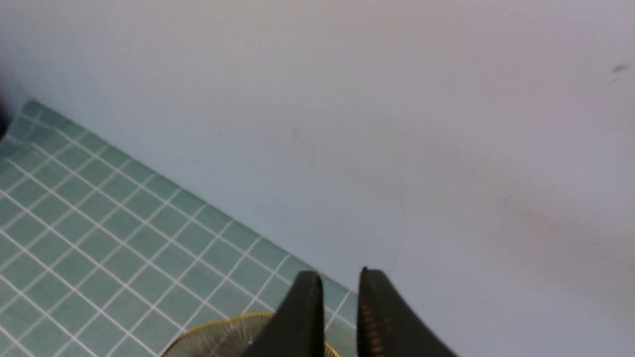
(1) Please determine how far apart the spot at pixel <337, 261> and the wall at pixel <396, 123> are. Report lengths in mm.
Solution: 269 mm
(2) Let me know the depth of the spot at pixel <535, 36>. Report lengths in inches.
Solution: 9.1 in
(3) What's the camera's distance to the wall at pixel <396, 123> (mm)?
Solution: 331 mm
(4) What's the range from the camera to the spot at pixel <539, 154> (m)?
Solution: 0.286 m
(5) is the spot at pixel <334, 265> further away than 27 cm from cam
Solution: yes
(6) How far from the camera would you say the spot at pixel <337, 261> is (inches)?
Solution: 21.9 in
